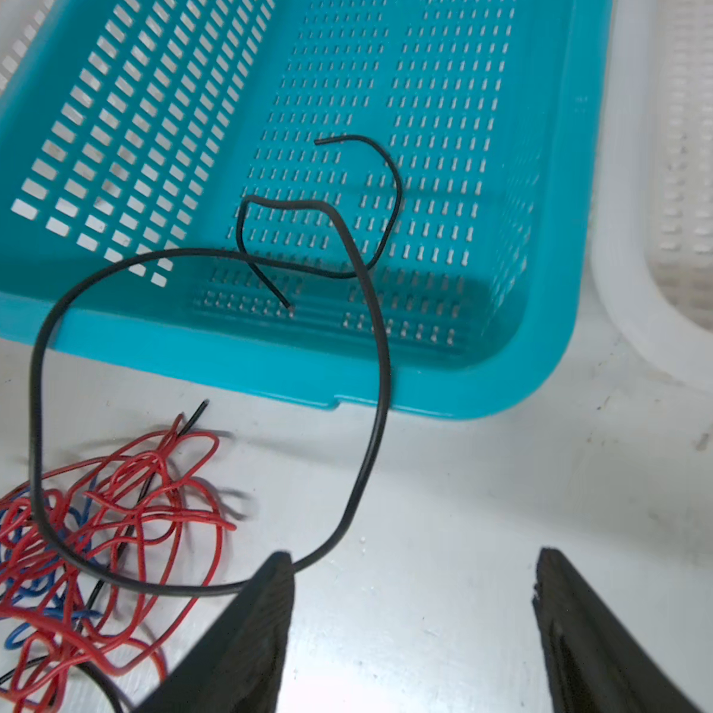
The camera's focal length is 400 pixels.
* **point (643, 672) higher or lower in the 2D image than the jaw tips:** lower
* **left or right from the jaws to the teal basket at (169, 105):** left
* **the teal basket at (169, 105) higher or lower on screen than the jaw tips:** higher
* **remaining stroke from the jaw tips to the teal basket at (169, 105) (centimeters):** 22.7
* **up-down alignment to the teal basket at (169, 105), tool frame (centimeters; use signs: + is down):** -10.4
